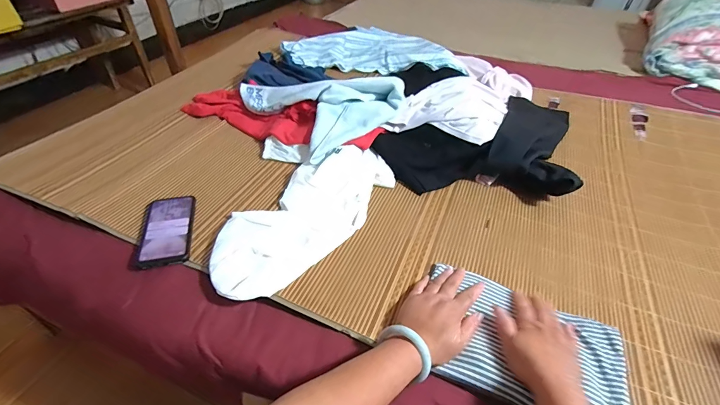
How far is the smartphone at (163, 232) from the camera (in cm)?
61.4
